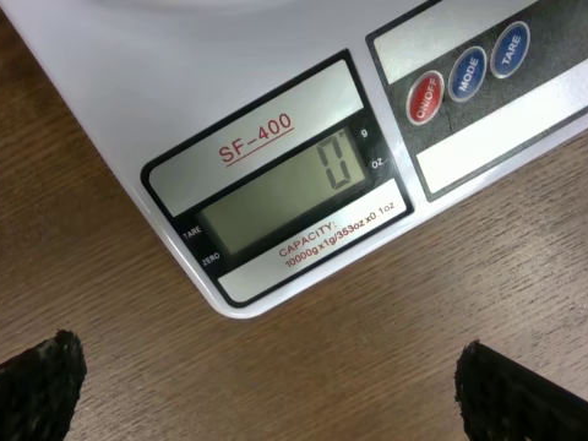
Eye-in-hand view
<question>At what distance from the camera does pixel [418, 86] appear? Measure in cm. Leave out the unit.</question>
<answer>11.9</answer>
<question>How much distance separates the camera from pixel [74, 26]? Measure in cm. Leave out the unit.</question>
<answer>9.7</answer>
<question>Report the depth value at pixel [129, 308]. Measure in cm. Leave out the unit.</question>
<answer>14.3</answer>
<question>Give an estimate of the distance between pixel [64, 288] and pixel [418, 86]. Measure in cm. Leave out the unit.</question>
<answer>13.5</answer>
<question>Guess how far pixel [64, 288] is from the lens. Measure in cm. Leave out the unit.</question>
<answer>13.7</answer>
